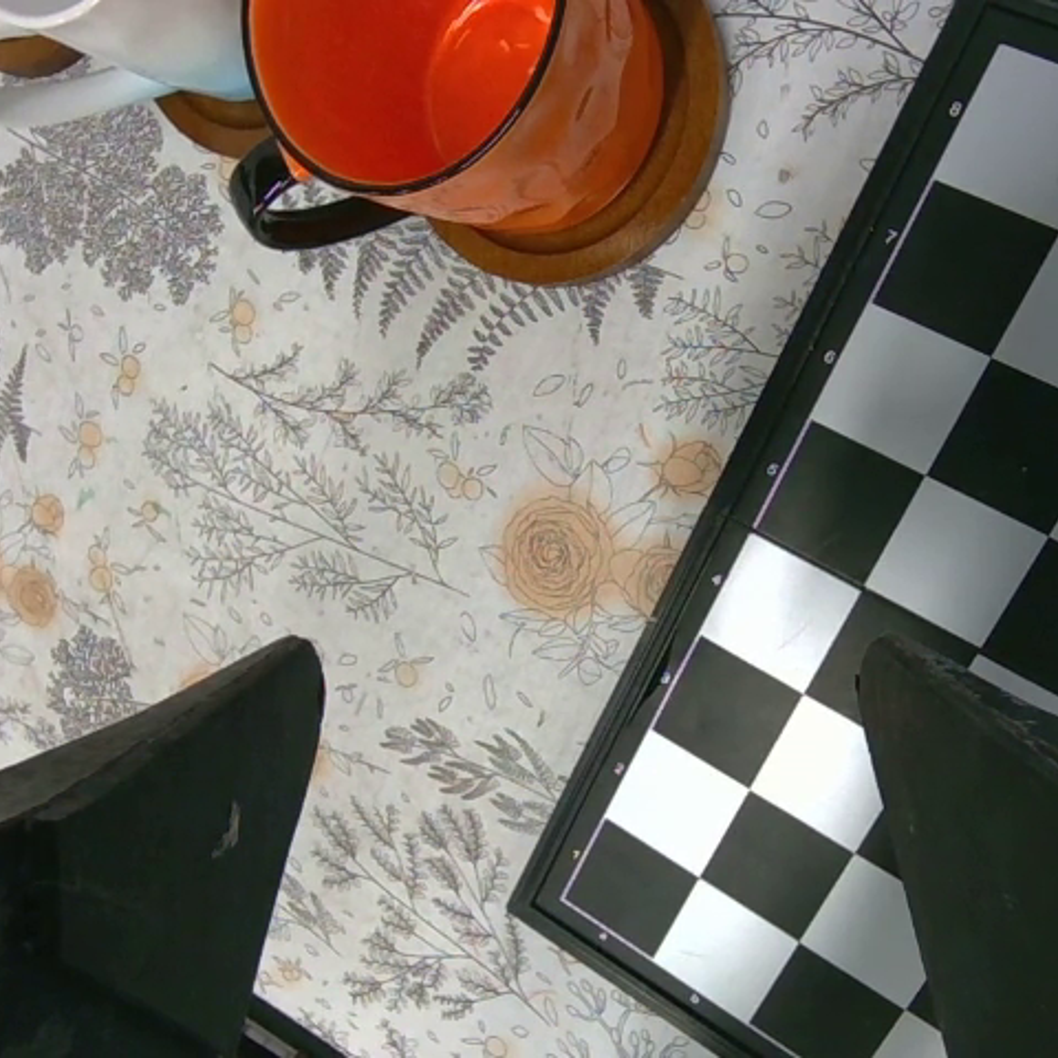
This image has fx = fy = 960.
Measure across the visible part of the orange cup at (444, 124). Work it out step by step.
True span: about 10.4 cm
Edges: (272, 124), (657, 124)
Span in pixels = 657 - 272 = 385 px
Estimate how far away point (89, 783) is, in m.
0.086
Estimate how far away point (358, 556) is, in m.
0.356
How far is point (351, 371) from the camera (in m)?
0.346
